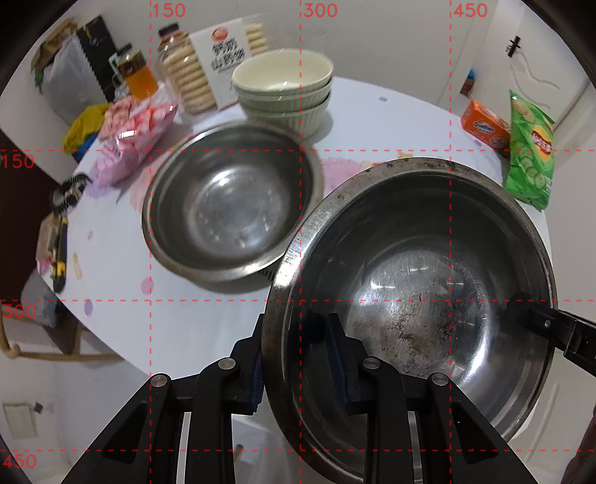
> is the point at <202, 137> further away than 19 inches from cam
no
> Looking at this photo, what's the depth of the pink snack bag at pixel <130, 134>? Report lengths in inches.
~8.4 inches
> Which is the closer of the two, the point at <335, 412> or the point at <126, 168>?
the point at <335, 412>
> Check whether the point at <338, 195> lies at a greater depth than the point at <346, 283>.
no
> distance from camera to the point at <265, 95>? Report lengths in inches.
~7.2 inches
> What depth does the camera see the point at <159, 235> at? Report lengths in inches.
~7.5 inches
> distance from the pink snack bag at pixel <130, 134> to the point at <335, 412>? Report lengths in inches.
~14.7 inches
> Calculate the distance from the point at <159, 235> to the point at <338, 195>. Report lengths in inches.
~7.0 inches
